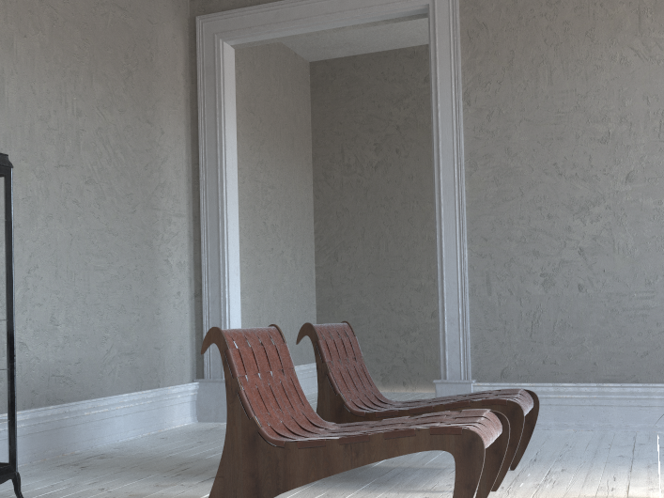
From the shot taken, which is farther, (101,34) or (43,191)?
(101,34)

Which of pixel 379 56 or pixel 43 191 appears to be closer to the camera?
pixel 43 191

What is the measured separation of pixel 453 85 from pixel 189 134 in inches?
77.7

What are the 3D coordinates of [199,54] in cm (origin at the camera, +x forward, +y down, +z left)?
(618, -142, 97)

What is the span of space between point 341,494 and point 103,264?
2.41 meters

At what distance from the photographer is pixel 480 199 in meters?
5.39

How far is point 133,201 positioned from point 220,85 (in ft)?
3.96

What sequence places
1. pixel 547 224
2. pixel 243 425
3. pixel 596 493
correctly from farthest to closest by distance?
1. pixel 547 224
2. pixel 596 493
3. pixel 243 425

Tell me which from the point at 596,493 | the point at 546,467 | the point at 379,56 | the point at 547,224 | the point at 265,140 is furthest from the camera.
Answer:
the point at 379,56

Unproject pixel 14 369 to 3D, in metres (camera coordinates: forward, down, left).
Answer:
(3.46, 0.51, 1.34)

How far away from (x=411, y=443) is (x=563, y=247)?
2859 millimetres

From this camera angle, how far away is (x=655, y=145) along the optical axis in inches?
198

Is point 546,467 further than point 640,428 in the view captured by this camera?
No

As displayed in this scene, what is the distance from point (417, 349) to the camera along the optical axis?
788 cm

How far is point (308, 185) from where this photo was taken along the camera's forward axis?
828 cm

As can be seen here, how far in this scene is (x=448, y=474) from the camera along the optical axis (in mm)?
3766

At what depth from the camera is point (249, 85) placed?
7160mm

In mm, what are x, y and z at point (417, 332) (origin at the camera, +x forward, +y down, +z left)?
(7888, 791, -811)

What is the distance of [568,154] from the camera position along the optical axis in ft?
17.1

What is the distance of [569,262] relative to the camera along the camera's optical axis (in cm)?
517

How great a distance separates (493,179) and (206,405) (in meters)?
2.56

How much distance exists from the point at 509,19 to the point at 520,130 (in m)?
0.72

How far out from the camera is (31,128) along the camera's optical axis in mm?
4569
